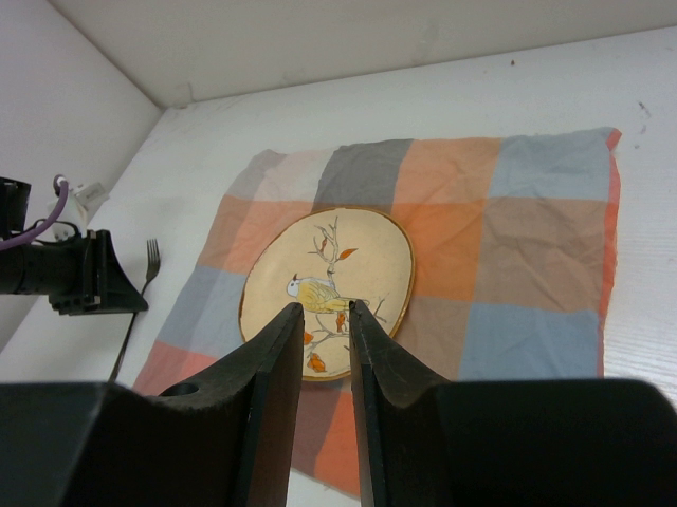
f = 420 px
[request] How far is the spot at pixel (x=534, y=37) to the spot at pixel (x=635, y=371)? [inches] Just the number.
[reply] 16
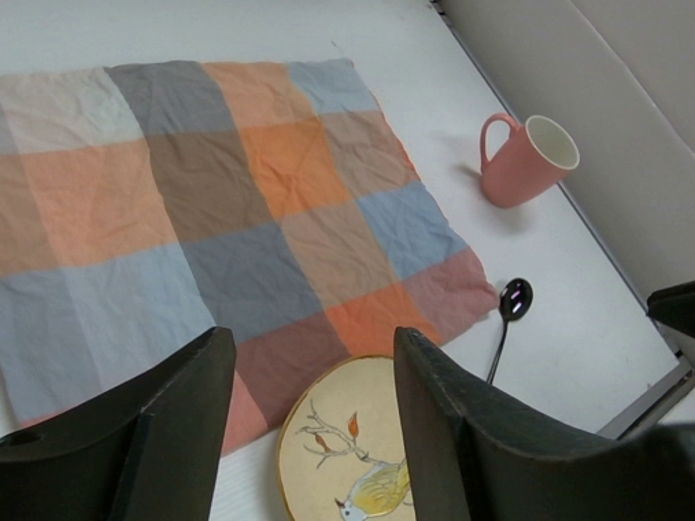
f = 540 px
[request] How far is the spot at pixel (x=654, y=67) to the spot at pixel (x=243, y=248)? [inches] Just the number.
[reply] 24
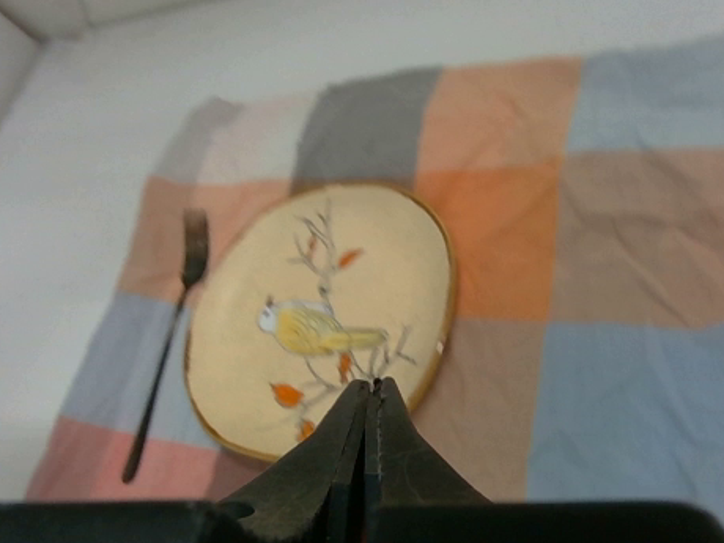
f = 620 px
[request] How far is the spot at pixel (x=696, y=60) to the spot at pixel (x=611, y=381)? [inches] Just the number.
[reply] 8
